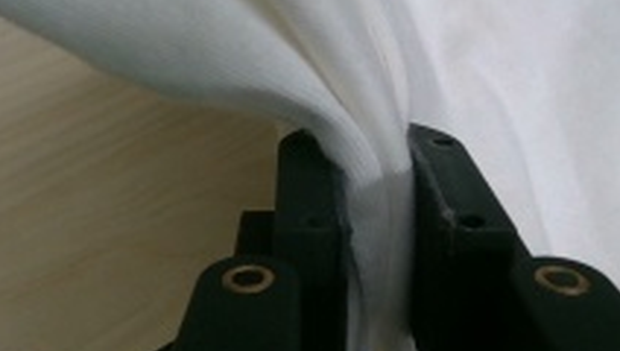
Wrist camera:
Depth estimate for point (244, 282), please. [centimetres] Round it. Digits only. 7
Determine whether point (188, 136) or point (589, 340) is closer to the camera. point (589, 340)
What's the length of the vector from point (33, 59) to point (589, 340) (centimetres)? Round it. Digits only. 24
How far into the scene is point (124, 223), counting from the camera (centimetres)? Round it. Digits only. 26
